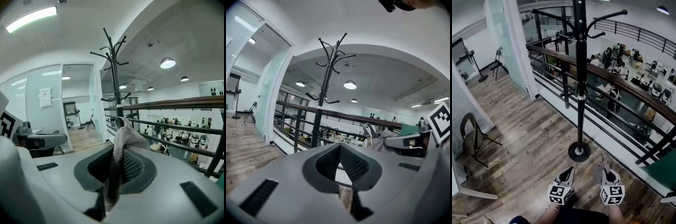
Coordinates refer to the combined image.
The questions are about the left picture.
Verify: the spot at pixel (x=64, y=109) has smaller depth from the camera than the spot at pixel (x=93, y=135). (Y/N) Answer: N
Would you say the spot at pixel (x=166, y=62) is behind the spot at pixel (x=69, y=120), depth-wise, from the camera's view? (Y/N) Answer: N
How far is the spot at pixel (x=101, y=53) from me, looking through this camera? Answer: Roughly 1.58 m.
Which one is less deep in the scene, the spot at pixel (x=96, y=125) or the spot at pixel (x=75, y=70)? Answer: The spot at pixel (x=96, y=125), it seems.
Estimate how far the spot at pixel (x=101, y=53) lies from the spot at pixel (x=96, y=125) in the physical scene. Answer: Close to 2.42 m.
